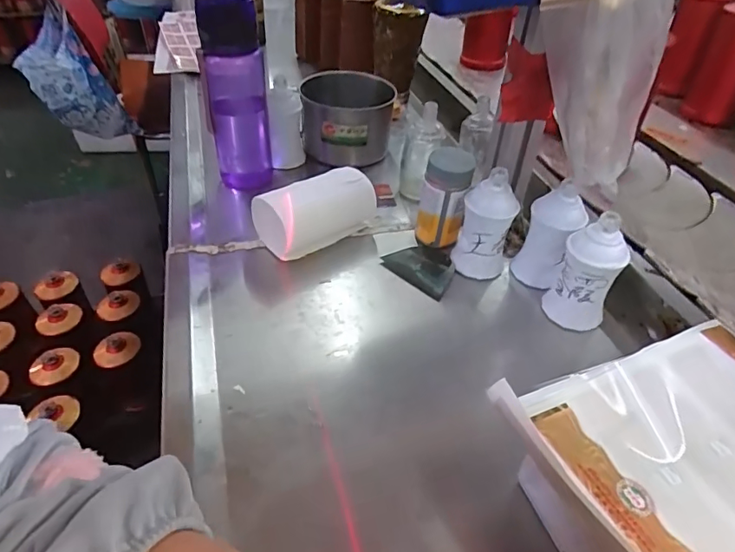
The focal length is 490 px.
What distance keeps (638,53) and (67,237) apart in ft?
5.279

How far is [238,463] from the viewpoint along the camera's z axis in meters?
0.377

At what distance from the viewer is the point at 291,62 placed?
3.669 feet

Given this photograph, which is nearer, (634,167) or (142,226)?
(634,167)

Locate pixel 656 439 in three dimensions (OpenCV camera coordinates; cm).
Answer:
(20.2, 11.4, 34.8)

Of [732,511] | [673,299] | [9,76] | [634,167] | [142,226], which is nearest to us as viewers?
[732,511]

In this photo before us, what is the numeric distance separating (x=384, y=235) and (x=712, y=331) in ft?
1.123

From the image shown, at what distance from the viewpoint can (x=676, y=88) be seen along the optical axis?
871mm

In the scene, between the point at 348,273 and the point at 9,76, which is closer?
the point at 348,273

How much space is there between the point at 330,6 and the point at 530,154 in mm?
600

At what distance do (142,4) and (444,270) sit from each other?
7.428ft

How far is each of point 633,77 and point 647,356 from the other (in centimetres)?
21.5

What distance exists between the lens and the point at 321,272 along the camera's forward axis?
1.819ft

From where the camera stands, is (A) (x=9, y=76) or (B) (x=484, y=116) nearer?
(B) (x=484, y=116)

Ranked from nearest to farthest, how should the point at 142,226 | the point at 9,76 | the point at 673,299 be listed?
the point at 673,299, the point at 142,226, the point at 9,76

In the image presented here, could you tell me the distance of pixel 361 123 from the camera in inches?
25.89

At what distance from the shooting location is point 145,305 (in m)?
1.083

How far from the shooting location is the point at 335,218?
630 millimetres

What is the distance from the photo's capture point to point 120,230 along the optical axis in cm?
144.2

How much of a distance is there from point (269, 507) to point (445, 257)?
1.055 ft

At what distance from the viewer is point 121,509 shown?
9.51 inches

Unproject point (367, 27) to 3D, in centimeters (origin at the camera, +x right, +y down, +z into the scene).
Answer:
(0.0, -47.7, 93.3)

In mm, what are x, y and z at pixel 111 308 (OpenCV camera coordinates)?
(-547, 69, 1042)
